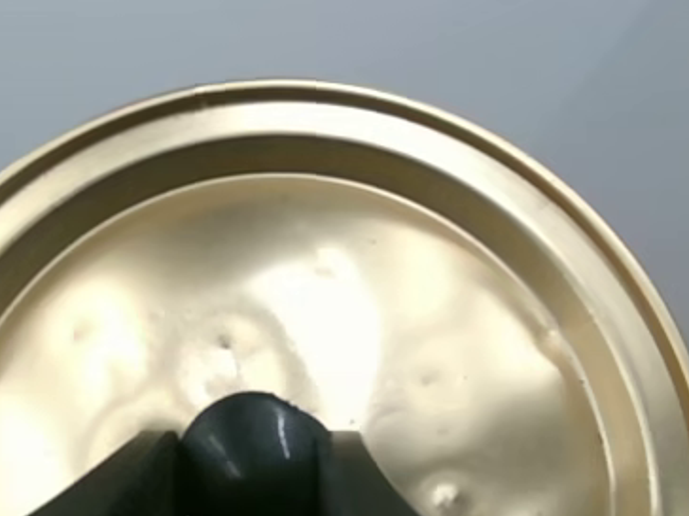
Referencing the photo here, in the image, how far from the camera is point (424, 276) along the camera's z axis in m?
0.160

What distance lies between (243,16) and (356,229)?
280mm

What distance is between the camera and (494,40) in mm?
468

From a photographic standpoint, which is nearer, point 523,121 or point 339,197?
point 339,197

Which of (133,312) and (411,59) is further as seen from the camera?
(411,59)

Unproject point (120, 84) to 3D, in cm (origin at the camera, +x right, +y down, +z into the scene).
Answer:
(-12.1, -9.3, 39.5)

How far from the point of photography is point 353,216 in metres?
0.165

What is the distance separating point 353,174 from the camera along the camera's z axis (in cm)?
16.7

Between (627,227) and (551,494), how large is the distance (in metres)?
0.451

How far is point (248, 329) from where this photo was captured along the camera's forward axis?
0.516ft

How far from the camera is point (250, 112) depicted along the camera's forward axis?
0.165 metres

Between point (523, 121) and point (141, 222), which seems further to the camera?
point (523, 121)

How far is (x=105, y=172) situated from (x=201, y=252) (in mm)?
27

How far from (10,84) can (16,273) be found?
0.844 ft

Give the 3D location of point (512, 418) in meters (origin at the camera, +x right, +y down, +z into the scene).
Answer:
(0.034, 0.033, 0.150)

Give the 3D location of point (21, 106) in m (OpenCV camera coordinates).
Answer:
(-0.168, -0.079, 0.381)

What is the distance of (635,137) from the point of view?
1.750ft

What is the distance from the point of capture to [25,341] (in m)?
0.157

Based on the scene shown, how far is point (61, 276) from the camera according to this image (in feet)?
0.528

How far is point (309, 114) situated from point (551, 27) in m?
0.362

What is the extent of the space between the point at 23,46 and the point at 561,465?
339 millimetres
